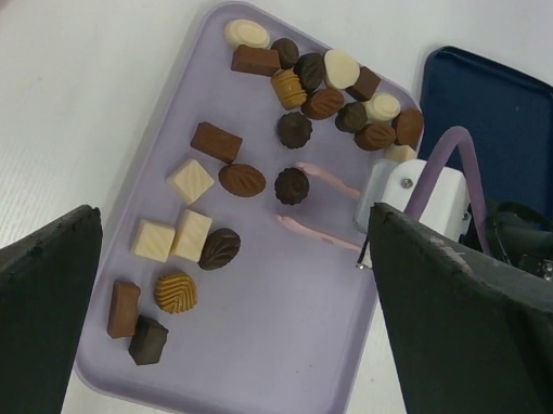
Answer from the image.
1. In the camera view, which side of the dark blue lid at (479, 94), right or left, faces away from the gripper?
right
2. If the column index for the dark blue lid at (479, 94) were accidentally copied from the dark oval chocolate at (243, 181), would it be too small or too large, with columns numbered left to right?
too small
